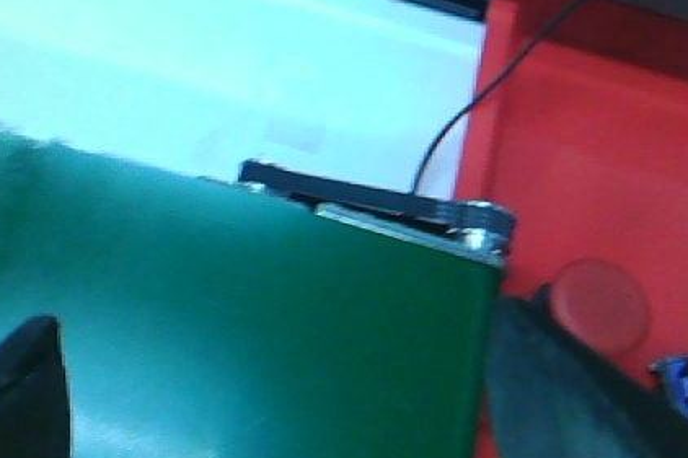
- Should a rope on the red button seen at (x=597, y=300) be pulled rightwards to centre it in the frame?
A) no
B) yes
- A)
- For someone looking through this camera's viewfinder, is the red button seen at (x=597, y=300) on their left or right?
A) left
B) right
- B)
